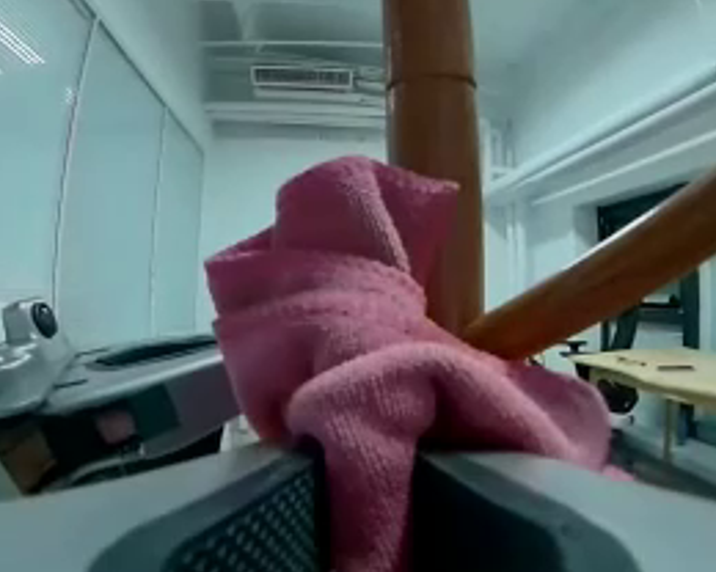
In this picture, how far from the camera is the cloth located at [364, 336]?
About 4.2 in.
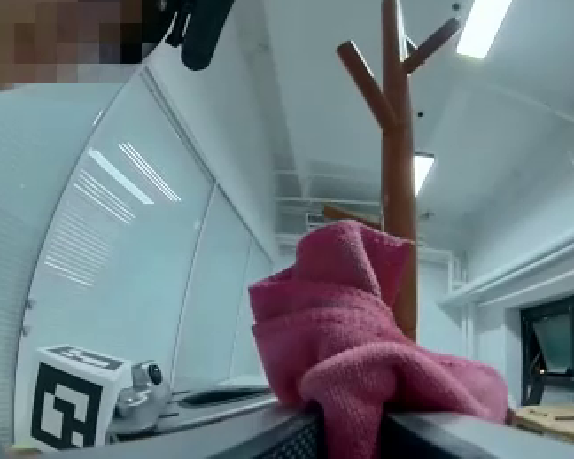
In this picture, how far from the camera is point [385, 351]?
About 3.3 in.
